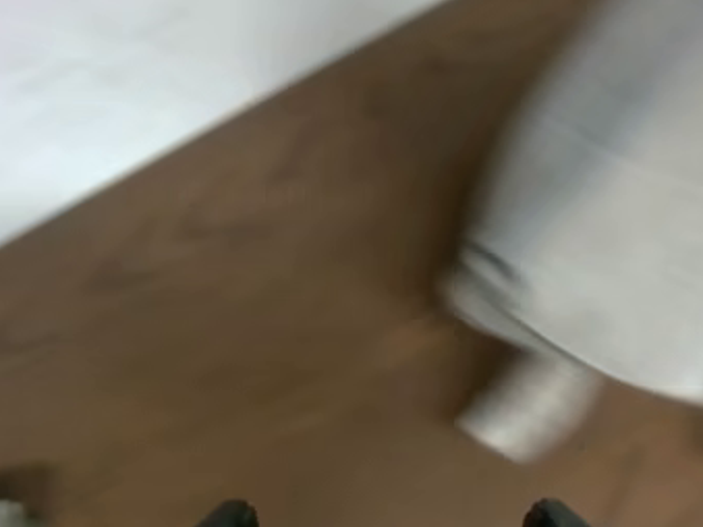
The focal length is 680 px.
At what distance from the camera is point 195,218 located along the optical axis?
0.693 m

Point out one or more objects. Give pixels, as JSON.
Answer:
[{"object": "shirt", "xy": [679, 191]}]

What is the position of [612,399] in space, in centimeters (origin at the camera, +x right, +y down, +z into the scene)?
(22.3, 11.6, 55.7)

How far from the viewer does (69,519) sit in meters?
0.543

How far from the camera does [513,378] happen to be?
0.574m

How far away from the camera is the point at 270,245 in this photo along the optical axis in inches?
26.34

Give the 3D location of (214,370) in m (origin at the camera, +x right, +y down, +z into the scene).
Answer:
(-0.121, 0.095, 0.603)

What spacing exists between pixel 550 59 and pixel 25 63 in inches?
21.33

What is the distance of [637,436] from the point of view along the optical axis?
0.538 m

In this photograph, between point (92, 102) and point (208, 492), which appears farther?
point (92, 102)

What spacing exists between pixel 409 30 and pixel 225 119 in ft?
0.814

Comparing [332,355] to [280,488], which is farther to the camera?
[332,355]

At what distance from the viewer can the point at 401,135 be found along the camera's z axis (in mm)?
732

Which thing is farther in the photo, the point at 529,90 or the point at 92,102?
the point at 529,90

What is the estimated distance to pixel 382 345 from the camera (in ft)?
1.977

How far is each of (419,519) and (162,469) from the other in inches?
8.49

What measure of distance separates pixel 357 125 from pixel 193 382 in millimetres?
328

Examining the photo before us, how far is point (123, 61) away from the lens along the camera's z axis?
642 millimetres
